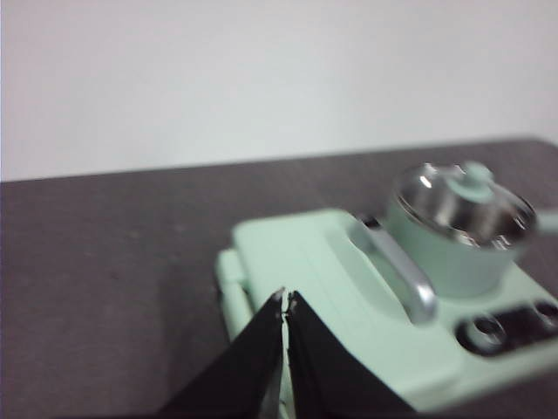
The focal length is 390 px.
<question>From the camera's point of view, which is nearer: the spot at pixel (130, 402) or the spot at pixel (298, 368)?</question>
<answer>The spot at pixel (298, 368).</answer>
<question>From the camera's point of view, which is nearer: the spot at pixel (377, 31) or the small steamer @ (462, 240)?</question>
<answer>The small steamer @ (462, 240).</answer>
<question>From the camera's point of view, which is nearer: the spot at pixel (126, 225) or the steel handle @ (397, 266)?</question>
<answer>The steel handle @ (397, 266).</answer>
